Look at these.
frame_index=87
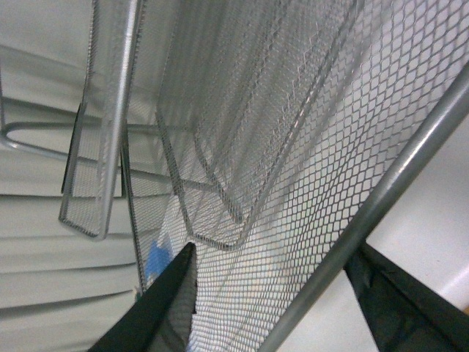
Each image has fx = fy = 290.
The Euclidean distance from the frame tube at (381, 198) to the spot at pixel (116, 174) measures 5.9 inches.
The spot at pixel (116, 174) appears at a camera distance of 7.0 inches.
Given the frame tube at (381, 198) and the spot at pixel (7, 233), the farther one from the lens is the spot at pixel (7, 233).
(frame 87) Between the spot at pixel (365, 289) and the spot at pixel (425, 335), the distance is 0.8 inches.
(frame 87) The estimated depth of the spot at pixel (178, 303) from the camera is 3.0 inches.
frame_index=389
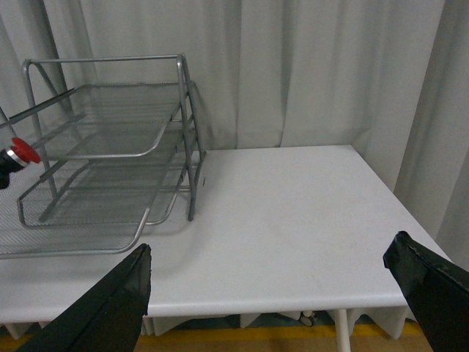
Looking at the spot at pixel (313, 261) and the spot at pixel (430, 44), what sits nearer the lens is the spot at pixel (313, 261).
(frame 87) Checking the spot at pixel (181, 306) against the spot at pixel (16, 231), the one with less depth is the spot at pixel (181, 306).
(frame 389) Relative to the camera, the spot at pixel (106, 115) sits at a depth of 25.8 inches.
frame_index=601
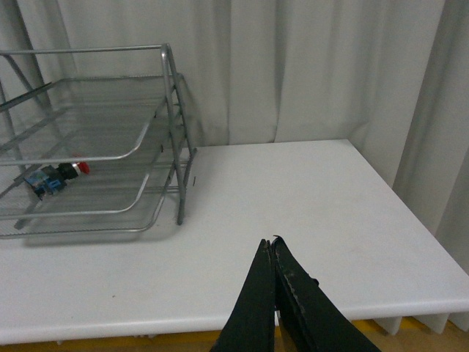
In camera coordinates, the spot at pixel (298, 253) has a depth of 16.5 inches.
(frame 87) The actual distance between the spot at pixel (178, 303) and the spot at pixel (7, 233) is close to 23.2 inches.
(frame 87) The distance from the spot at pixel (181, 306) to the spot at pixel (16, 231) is 23.0 inches.
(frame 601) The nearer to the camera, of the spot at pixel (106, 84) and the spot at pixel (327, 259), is the spot at pixel (327, 259).
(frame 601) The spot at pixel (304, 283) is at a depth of 3.0 inches.
